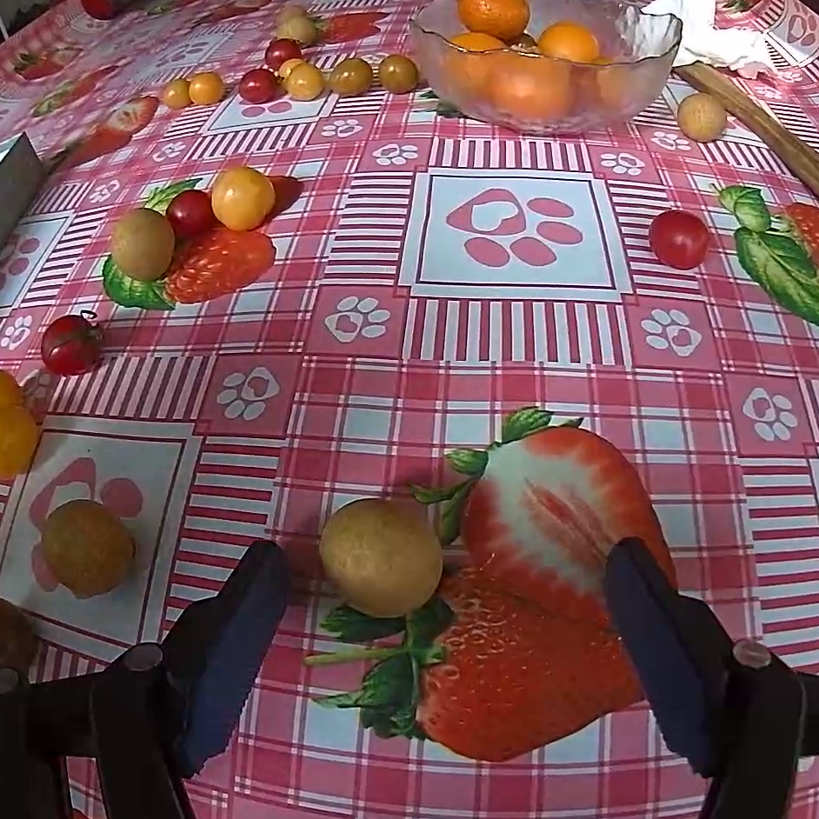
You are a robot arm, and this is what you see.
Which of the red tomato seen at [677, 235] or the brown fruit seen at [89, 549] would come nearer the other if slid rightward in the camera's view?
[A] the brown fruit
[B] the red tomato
A
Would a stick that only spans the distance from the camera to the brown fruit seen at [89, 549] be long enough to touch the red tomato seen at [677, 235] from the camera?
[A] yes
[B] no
B
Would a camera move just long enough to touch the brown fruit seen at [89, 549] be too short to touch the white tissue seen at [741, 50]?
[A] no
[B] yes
B
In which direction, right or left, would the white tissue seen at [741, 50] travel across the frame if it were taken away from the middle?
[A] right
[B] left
A
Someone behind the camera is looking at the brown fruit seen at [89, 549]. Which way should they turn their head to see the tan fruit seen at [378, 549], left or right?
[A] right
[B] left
A
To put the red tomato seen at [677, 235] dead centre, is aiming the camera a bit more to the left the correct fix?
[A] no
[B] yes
A
